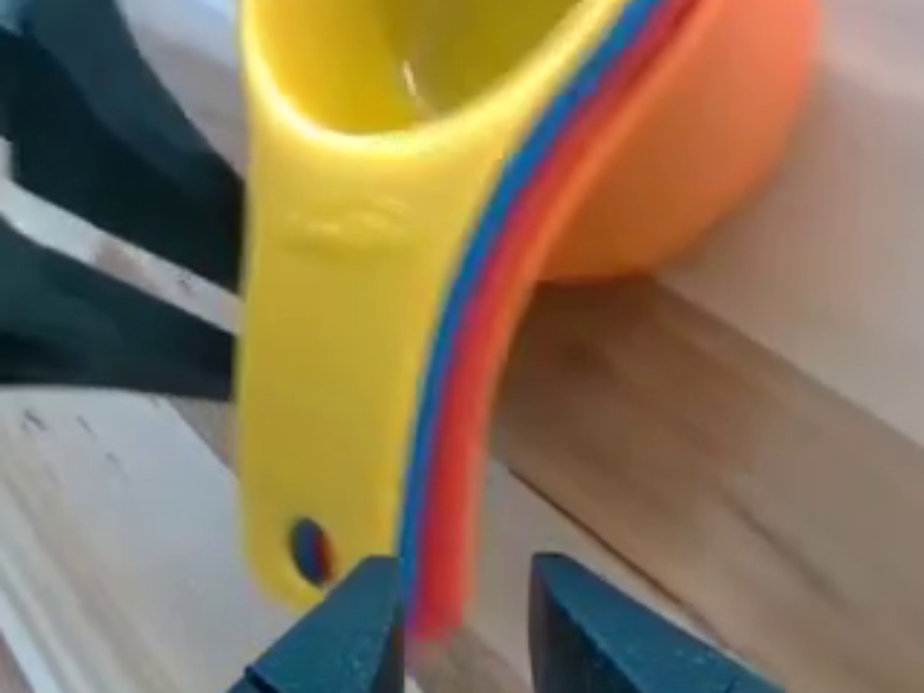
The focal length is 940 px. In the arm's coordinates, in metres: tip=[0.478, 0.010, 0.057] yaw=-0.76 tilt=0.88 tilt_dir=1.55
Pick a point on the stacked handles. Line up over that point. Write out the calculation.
Stacked handles: at (310, 552)
Going straight down, the gripper lands at: (685, 618)
Offset right in the picture: about -0.034 m
Offset up in the picture: about 0.008 m
Picture right, in the arm's axes = (cos(yaw), sin(yaw)) = (cos(-0.76), sin(-0.76)) = (0.725, -0.689)
Picture up, in the arm's axes = (-sin(yaw), cos(yaw)) = (0.689, 0.725)
Move = offset right * picture right + offset up * picture up = -0.034 * (0.725, -0.689) + 0.008 * (0.689, 0.725) = (-0.019, 0.029) m
Goal = tip + move = (0.478, 0.010) + (-0.019, 0.029) = (0.459, 0.039) m
Length of the move = sqrt((-0.019)^2 + 0.029^2) = 0.035 m
Lined up before the move (within 0.02 m)? 0.035 >= 0.02, so no
